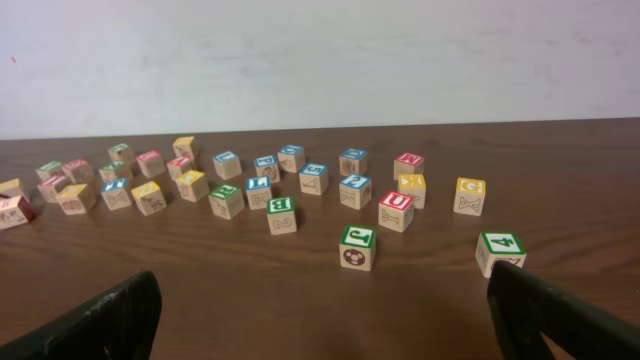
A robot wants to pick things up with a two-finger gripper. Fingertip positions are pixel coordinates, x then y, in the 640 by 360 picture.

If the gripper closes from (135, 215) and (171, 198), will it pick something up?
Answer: Yes

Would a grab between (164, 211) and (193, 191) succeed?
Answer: No

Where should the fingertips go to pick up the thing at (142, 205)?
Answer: [[131, 213], [170, 195]]

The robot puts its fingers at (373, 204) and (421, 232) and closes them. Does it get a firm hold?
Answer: Yes

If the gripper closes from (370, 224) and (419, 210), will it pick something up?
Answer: Yes

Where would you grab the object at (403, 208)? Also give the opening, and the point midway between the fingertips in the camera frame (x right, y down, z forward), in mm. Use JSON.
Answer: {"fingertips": [[376, 209], [418, 225]], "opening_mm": 53, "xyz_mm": [91, 45, 370]}

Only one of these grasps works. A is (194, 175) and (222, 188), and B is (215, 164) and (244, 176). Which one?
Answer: B

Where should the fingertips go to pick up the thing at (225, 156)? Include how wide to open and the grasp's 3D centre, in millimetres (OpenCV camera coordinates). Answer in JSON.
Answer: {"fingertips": [[213, 177], [243, 163]], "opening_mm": 52, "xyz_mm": [-135, -12, 498]}

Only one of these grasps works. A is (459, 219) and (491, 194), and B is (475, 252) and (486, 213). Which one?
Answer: A

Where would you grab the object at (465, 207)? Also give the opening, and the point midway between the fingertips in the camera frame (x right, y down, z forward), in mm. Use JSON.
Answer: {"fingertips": [[445, 199], [491, 206]], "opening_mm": 50, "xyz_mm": [178, 29, 381]}

